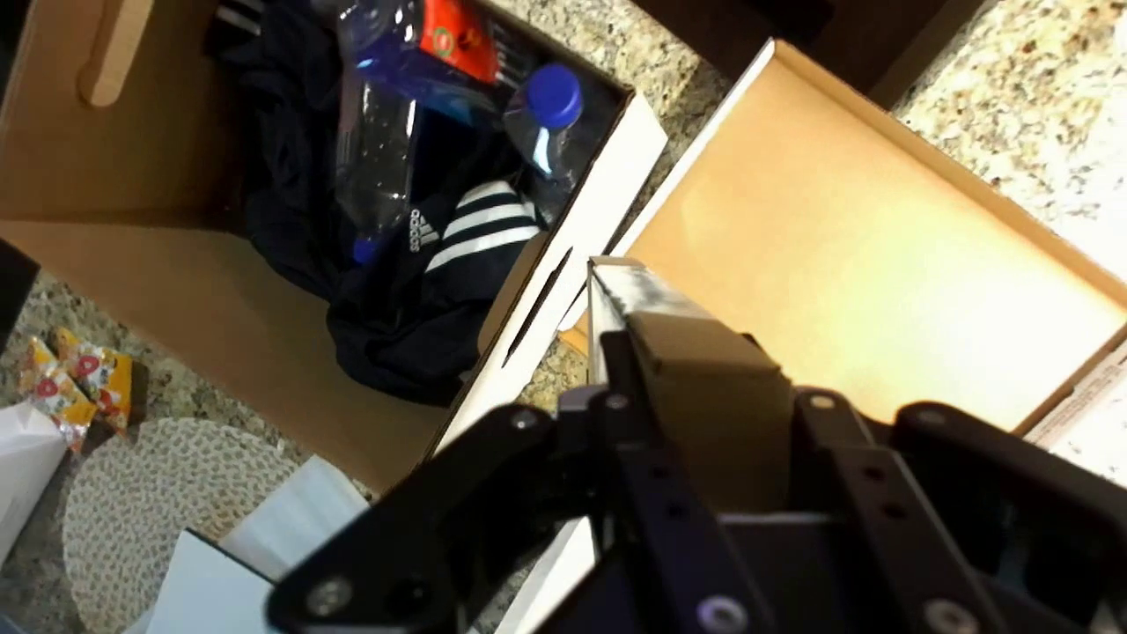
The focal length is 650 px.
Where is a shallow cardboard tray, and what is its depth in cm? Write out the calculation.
Pixel: (836, 247)
Opposite edges: (694, 141), (1049, 395)
Size in the image = sqrt((1049 - 694)^2 + (395 - 141)^2) = 437 px
True size: about 39.0 cm
Depth = focal length * true size / size in the image = 650 * 39.0 / 437 = 58.0 cm
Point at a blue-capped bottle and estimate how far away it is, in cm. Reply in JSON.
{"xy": [552, 110], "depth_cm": 34.8}
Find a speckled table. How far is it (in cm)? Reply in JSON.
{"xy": [1012, 124], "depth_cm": 54.6}
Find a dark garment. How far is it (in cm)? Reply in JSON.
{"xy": [387, 343], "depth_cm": 54.2}
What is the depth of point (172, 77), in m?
0.56
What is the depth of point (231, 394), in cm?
45.4
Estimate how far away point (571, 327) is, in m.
0.65
